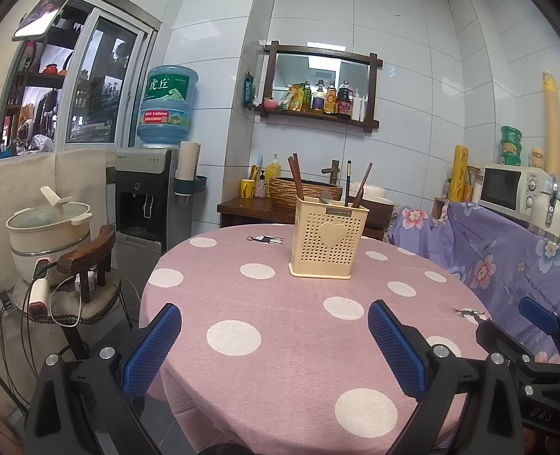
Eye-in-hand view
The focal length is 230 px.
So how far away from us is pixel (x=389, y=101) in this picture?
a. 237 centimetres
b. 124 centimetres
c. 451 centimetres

b

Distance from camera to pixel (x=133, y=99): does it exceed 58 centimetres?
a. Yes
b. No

a

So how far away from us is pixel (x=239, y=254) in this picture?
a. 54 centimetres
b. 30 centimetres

a

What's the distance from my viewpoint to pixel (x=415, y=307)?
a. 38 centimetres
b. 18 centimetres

a

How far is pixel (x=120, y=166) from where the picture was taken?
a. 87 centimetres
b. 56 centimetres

a

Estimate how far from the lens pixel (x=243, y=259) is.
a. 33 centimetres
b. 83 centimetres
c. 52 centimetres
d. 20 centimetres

c

